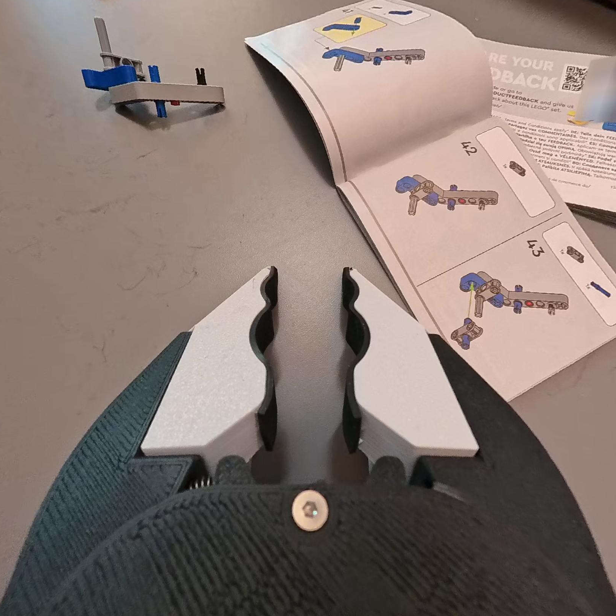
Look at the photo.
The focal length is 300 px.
Please tell me the depth of the part-built assembly near [159, 88] as seen from the camera. Use a full sentence.
=> Seen from the camera, the part-built assembly near [159, 88] lies at a depth of 16.1 centimeters.
Who's closer to the camera, the surface at [245, 78] or the open instruction booklet near [458, 210]? Use a full sentence.
=> The nearer to the camera, of the surface at [245, 78] and the open instruction booklet near [458, 210], is the open instruction booklet near [458, 210].
what is distance of the surface at [245, 26] to the camera
Use a full sentence.
=> The surface at [245, 26] has a depth from the camera of 19.6 centimeters.
Is the gap between the camera and the surface at [140, 361] smaller than 10 centimeters? True or false?
=> False.
Camera distance of the surface at [27, 456]? Use a full sentence.
=> From where the picture was taken, the surface at [27, 456] is about 13.4 centimeters away.
Need depth of the surface at [75, 296] from the camera. Use a full sentence.
=> Measured from the camera, the surface at [75, 296] is 15.1 centimeters away.
What's the straight distance from the open instruction booklet near [458, 210] over to the part-built assembly near [159, 88]? Use a full sentence.
=> The distance of the open instruction booklet near [458, 210] from the part-built assembly near [159, 88] is about 17.3 centimeters.
depth of the surface at [401, 279]
Use a full sentence.
=> The range from the camera to the surface at [401, 279] is 15.2 centimeters.
